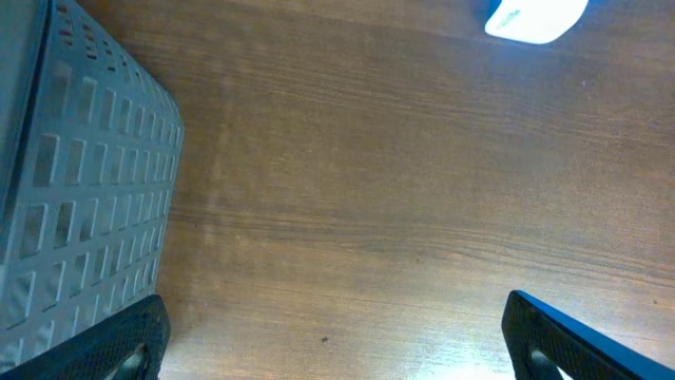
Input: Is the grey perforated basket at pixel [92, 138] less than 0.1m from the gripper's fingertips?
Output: no
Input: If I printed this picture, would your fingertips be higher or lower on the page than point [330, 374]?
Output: higher
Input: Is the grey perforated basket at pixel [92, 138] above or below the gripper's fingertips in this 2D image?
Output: above
